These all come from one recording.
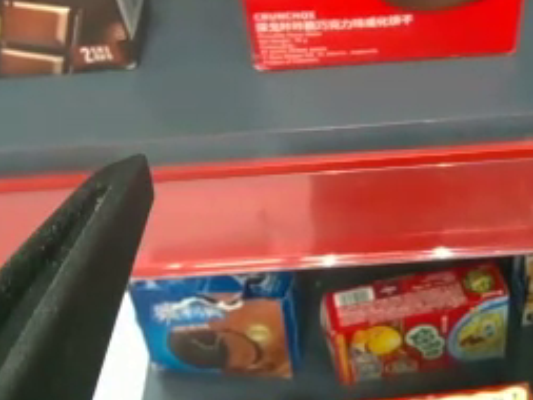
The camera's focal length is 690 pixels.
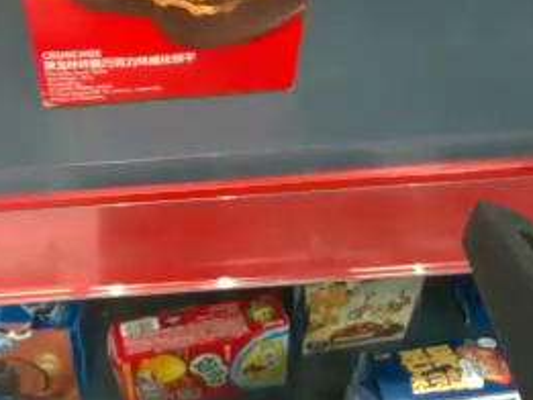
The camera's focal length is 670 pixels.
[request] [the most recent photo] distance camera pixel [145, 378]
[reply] About 54.0 cm
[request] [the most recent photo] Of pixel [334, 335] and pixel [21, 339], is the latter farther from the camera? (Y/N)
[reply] N
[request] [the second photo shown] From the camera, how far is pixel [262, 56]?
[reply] About 25.7 cm
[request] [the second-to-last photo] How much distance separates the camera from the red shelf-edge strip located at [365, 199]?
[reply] About 22.4 cm
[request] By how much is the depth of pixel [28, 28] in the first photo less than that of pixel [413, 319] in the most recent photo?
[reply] 37.5 cm
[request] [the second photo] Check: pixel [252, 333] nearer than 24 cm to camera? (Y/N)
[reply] N
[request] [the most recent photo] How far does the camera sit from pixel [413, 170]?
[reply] About 24.5 cm
